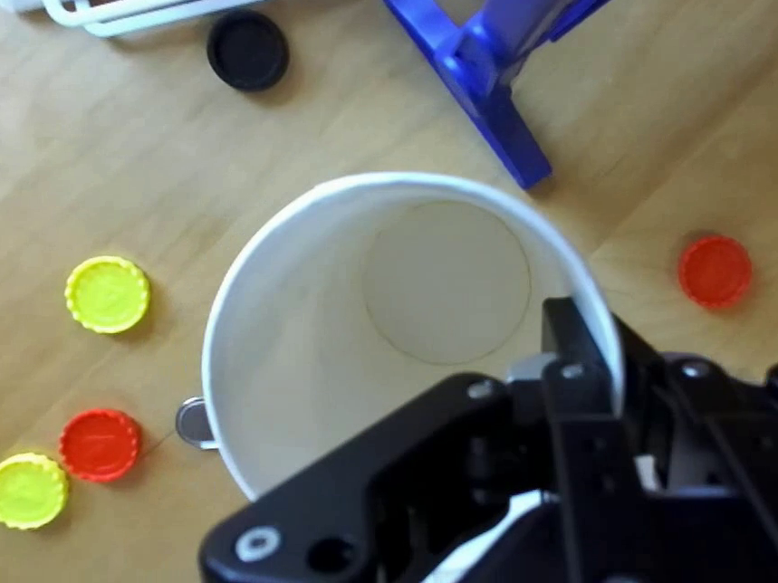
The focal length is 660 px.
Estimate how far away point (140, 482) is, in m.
0.291
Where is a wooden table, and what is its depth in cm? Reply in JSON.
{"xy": [0, 185], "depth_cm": 27.4}
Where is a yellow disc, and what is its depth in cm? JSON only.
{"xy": [108, 294], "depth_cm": 27.7}
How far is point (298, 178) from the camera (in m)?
0.283
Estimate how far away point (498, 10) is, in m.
0.166
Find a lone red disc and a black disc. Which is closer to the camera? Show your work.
Lone red disc: at (716, 272), depth ≈ 29.7 cm
Black disc: at (248, 52), depth ≈ 26.9 cm
Comparison: 26.9 < 29.7
Answer: black disc
